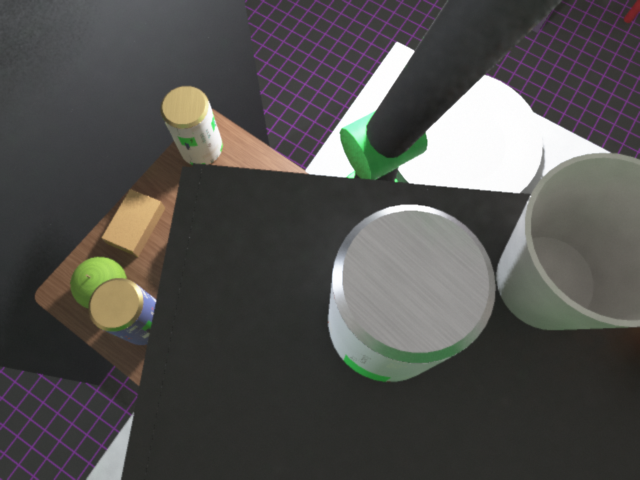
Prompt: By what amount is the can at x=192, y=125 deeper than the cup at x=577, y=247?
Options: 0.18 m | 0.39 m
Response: 0.39 m

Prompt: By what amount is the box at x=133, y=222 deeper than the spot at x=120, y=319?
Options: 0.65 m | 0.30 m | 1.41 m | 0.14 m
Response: 0.14 m

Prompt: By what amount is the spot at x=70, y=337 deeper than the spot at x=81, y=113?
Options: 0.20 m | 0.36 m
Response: 0.36 m

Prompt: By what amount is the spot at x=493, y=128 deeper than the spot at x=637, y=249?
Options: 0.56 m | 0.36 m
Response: 0.56 m

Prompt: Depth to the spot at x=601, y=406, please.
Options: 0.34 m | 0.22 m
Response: 0.34 m

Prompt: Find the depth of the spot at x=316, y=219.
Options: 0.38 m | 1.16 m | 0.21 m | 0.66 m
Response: 0.38 m

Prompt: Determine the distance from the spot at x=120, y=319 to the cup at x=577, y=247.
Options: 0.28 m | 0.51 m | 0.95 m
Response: 0.51 m

